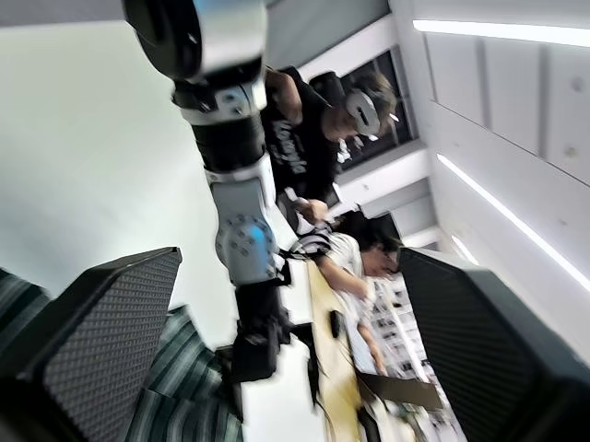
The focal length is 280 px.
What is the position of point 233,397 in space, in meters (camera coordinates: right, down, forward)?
(-0.057, 0.155, 0.273)

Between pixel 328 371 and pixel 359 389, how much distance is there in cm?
26.0

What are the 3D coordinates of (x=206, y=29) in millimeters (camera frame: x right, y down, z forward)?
(-48, -117, 156)

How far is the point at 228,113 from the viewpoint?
8.10 inches

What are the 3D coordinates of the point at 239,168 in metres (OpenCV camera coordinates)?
(-0.045, -0.059, 0.235)

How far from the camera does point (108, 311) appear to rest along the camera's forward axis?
6.3 cm

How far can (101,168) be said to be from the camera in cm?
30.4

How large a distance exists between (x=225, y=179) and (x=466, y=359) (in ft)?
0.703

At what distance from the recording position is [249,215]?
0.249 metres

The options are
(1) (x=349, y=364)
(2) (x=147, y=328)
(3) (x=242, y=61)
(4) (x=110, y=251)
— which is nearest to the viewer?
(2) (x=147, y=328)

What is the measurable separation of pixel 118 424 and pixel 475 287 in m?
0.090

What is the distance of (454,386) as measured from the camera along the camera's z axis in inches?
2.78

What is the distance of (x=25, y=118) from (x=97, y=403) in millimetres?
307

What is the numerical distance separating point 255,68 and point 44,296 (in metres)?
0.225

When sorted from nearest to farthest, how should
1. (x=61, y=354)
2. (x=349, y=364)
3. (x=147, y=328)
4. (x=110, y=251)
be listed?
1. (x=61, y=354)
2. (x=147, y=328)
3. (x=110, y=251)
4. (x=349, y=364)

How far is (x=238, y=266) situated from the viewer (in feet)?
0.802

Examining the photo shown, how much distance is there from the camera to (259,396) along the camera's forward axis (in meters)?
0.379

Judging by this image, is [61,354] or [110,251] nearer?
[61,354]

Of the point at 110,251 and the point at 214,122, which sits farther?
the point at 110,251

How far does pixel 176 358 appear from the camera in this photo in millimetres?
277

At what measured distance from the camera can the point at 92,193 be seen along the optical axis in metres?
0.279

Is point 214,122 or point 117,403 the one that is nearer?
point 117,403
